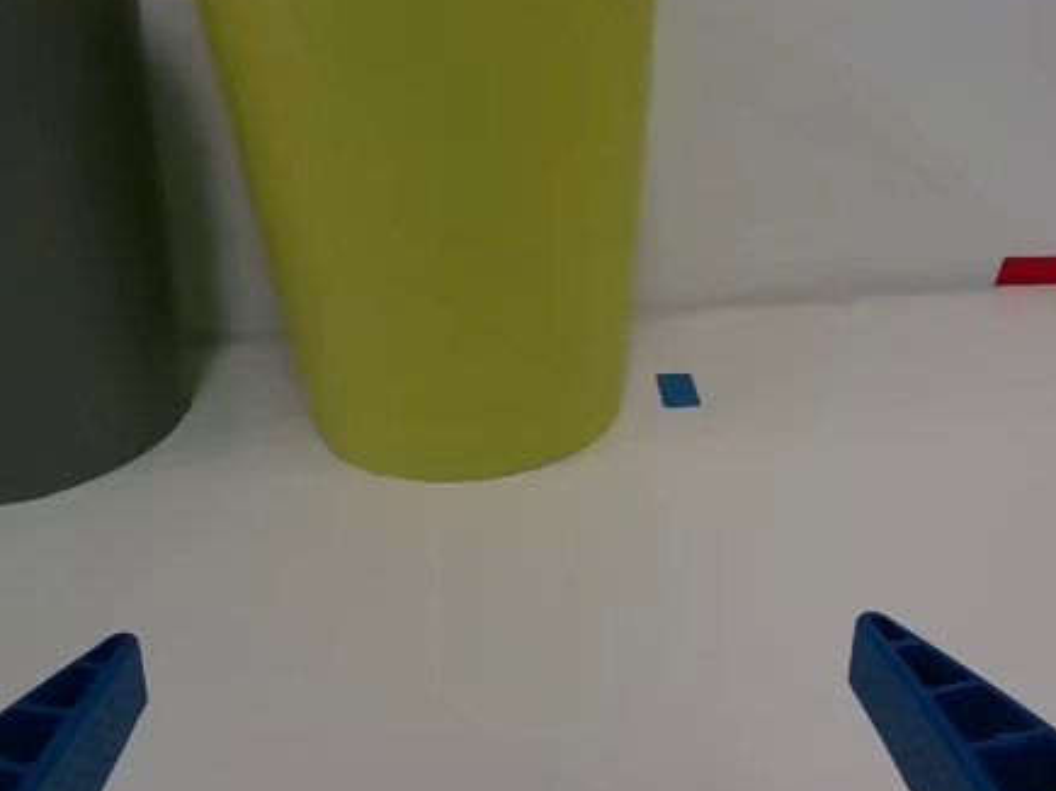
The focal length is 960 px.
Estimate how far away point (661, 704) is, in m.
0.299
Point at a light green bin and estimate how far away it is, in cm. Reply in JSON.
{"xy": [443, 207], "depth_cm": 36.0}
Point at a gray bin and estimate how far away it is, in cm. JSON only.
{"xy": [32, 229], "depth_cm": 38.6}
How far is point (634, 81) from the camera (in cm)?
38.0
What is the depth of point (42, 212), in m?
0.385
